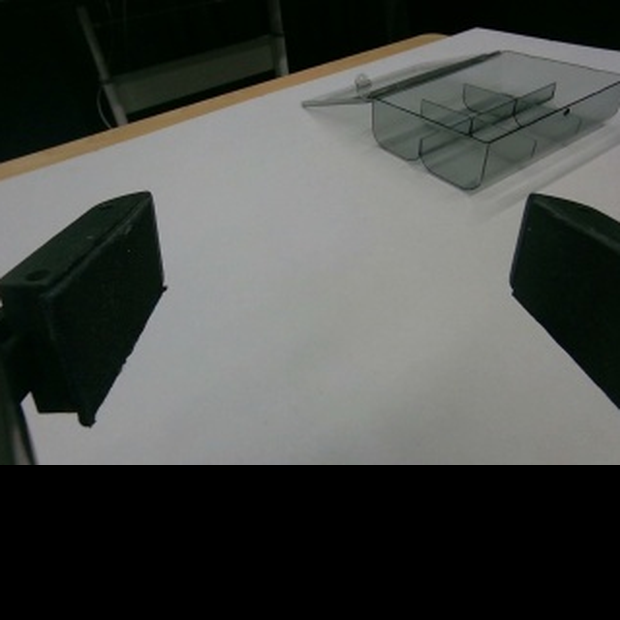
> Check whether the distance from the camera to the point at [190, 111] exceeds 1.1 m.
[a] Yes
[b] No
[b] No
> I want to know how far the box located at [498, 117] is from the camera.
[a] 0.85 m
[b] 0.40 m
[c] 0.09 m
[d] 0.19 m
[b] 0.40 m
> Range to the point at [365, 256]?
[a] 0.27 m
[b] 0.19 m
[a] 0.27 m
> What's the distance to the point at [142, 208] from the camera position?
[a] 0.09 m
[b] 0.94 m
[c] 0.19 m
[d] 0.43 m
[a] 0.09 m
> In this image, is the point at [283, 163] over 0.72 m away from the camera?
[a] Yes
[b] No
[b] No
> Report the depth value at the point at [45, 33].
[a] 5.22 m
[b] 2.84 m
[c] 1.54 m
[c] 1.54 m
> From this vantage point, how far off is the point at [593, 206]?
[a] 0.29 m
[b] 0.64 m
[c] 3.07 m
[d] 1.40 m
[a] 0.29 m
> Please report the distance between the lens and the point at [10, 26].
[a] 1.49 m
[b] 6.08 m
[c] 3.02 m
[a] 1.49 m
